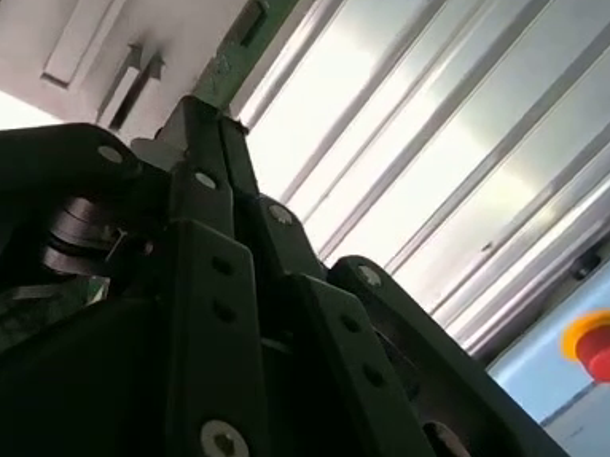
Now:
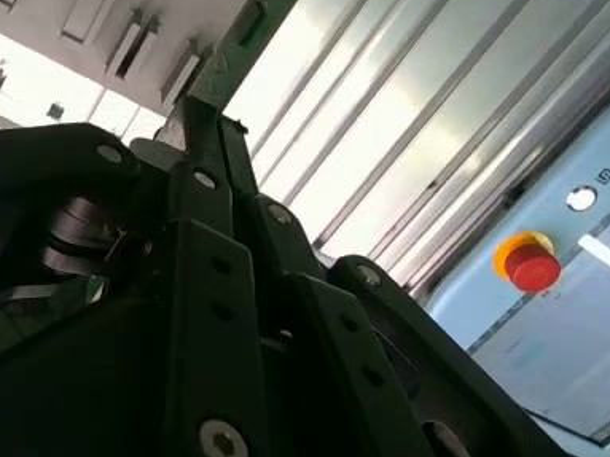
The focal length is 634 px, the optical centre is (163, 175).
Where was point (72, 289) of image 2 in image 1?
on the gripper
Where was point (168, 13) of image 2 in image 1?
[172, 50]
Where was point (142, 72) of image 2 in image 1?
[142, 120]
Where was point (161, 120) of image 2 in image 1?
hidden
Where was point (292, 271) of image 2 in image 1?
on the gripper
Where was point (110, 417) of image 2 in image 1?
on the gripper
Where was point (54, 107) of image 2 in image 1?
hidden
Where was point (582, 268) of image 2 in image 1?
out of view
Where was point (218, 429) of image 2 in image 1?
on the gripper
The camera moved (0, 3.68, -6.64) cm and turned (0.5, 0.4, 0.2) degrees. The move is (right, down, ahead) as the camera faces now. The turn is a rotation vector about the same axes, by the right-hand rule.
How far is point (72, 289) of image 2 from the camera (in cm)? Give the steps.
Match in image 1: it moves with the camera, so can't triangulate
Depth by eye ≈ 11.3 cm
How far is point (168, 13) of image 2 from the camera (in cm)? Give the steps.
Match in image 1: (172, 50)
Lens distortion: small
Corrected for the turn = (172, 50) rotated by (-0.5, -0.4, -0.2) degrees = (167, 56)
Shift in y = 56 - 13 = 43 px
Pixels from centre = 56 - 175 = -119 px
Depth = (focal length · move down - pixels from centre · move ahead) / shift = (634 · 3.68 - (-119) · (-6.64)) / 43 = (2333.12 - 790.16) / 43 = 1542.96 / 43 = 35.9 cm
